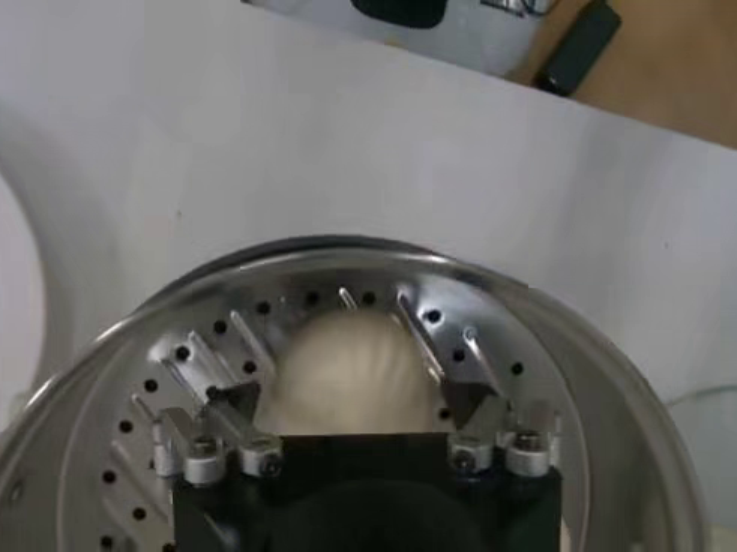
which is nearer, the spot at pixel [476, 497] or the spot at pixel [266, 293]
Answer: The spot at pixel [476, 497]
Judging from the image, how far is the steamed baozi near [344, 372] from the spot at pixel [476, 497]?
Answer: Roughly 0.099 meters
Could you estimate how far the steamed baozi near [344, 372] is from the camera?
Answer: Roughly 0.227 meters
